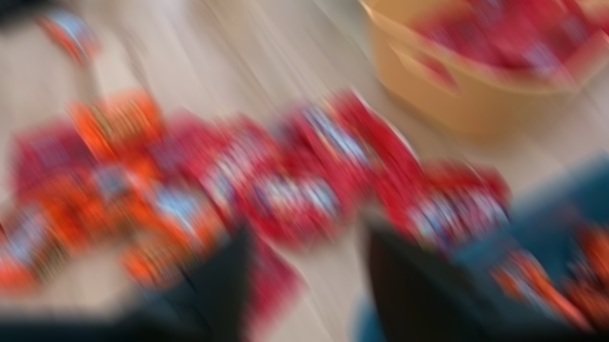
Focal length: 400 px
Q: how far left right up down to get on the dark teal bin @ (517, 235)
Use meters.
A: 0.105 m to the right, 0.042 m down
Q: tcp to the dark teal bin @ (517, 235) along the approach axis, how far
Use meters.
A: 0.069 m
